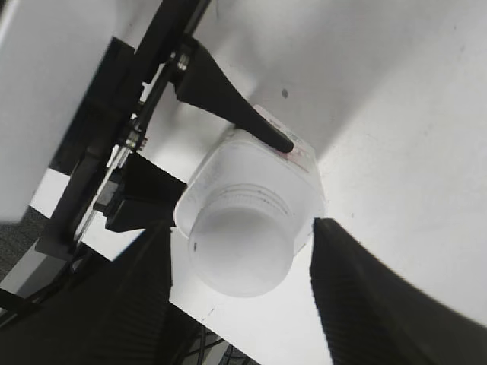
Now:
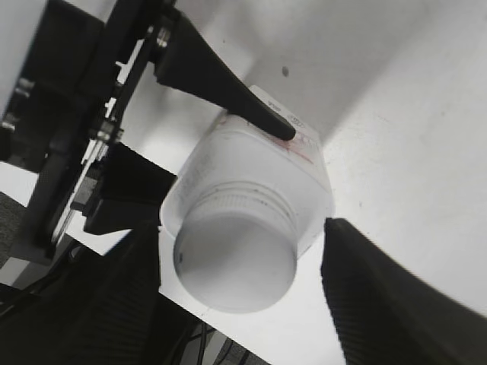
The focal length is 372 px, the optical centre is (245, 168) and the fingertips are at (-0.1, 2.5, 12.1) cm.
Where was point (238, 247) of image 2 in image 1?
[244, 237]
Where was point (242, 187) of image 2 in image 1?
[248, 188]
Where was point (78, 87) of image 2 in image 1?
[112, 102]
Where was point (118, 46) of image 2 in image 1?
[146, 69]
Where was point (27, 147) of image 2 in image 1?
[65, 151]
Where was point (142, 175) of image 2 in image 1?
[157, 181]
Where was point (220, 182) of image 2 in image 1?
[228, 184]
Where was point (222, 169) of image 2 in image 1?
[230, 174]
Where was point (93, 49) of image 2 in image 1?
[125, 70]
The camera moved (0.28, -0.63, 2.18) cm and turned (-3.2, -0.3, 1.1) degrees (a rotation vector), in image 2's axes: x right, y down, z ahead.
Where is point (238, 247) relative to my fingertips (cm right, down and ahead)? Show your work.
Same point in image 1: (244, 237)
Lens distortion: small
Corrected for the turn = (244, 237) rotated by (3.2, 0.3, -1.1) degrees = (247, 216)
Parallax in y = 216 − 247 = -31 px
Pixels from centre = 216 − 168 = 48 px
Depth = (focal length × move down − pixels from centre × move ahead) ÷ parallax = (372 × (-0.63) − 48 × 2.18) ÷ (-31) = (-234.36 − 104.64) ÷ (-31) = -339 ÷ (-31) = 10.9 cm
Right of the camera = (x − centre x) × depth ÷ focal length = (238 − 245) × 10.9 ÷ 372 = -0.2 cm
Down from the camera = (y − centre y) × depth ÷ focal length = (247 − 168) × 10.9 ÷ 372 = 2.3 cm
Offset = (right, down, depth) − fingertips = (-0.2, 2.3, 10.9) − (-0.1, 2.5, 12.1) = (-0.1, -0.2, -1.2) cm
Between the fingers? yes
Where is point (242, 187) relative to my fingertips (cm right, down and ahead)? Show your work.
Same point in image 1: (248, 188)
Lens distortion: small
Corrected for the turn = (248, 188) rotated by (3.2, 0.3, -1.1) degrees = (250, 167)
Parallax in y = 167 − 187 = -20 px
Pixels from centre = 167 − 168 = -1 px
Depth = (focal length × move down − pixels from centre × move ahead) ÷ parallax = (372 × (-0.63) − (-1) × 2.18) ÷ (-20) = (-234.36 − (-2.18)) ÷ (-20) = -232.18 ÷ (-20) = 11.6 cm
Right of the camera = (x − centre x) × depth ÷ focal length = (242 − 245) × 11.6 ÷ 372 = -0.1 cm
Down from the camera = (y − centre y) × depth ÷ focal length = (187 − 168) × 11.6 ÷ 372 = 0.6 cm
Offset = (right, down, depth) − fingertips = (-0.1, 0.6, 11.6) − (-0.1, 2.5, 12.1) = (0.0, -1.9, -0.5) cm
Between the fingers? no
